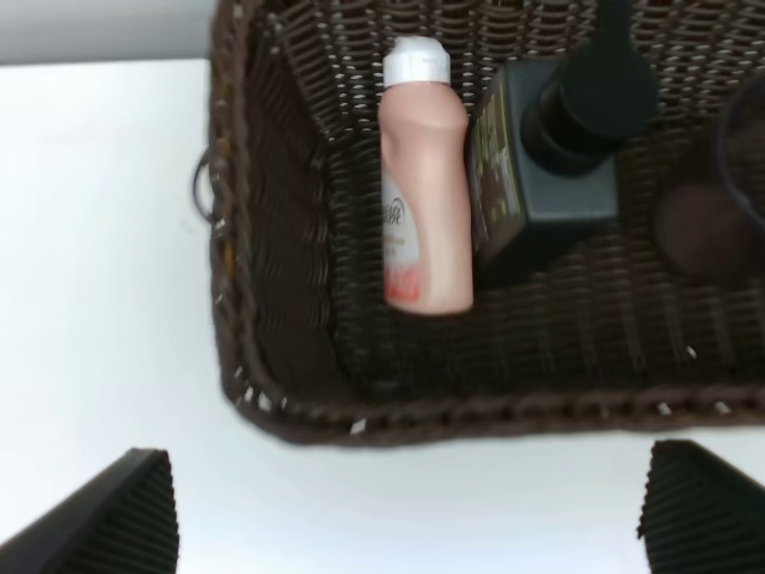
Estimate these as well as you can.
Check whether the pink bottle near (423, 179) measures more than 5cm from side to side.
Nope
Actual length of the pink bottle near (423, 179), please. In cm, please. Round it. Use a full sentence.
The length of the pink bottle near (423, 179) is about 11cm.
Please report the distance between the lens and the pink bottle near (423, 179). In cm, please. Round it. Use a full sentence.
The pink bottle near (423, 179) lies at roughly 28cm from the camera.
the depth at the black pump bottle near (550, 145)? In cm, please. Round it. Use a full sentence.
The z-distance from the camera to the black pump bottle near (550, 145) is 23cm.
